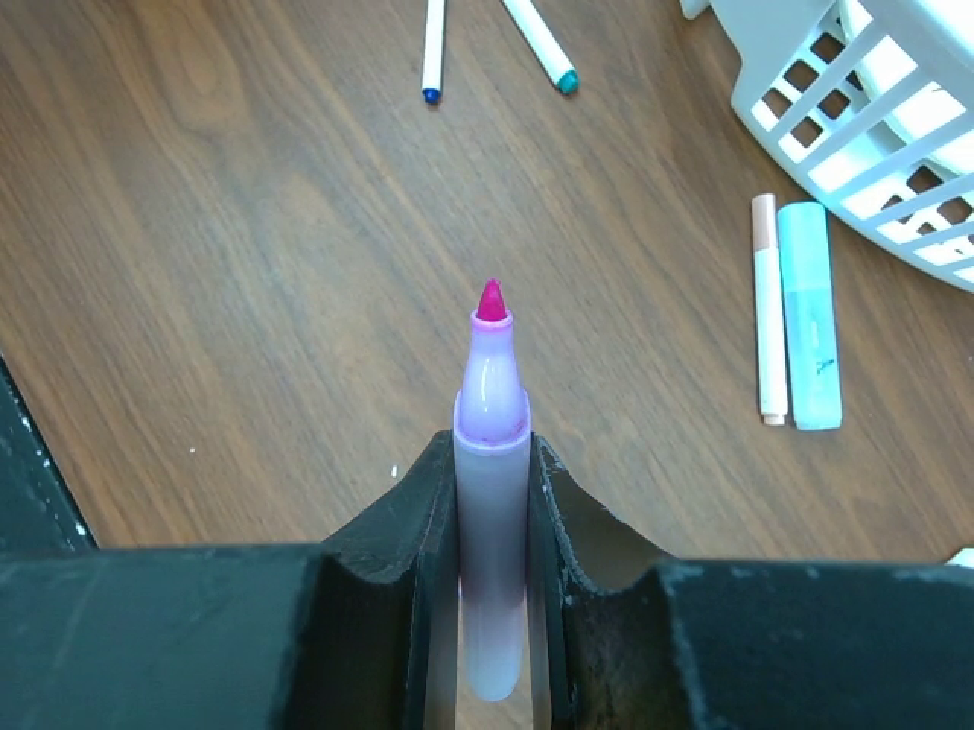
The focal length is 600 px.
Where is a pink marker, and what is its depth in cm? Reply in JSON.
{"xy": [492, 409], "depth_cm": 10.7}
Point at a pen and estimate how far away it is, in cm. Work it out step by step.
Location: (769, 307)
Edge pixels: (764, 195), (774, 425)
Size in pixels = √((774 − 764)² + (425 − 195)²) = 230 px
Physical size ≈ 12.1 cm
Distance = focal length × physical size ÷ size in pixels = 600 × 12.1 ÷ 230 = 31.6 cm
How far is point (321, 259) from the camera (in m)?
0.33
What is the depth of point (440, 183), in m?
0.33
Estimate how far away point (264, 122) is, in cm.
33.4
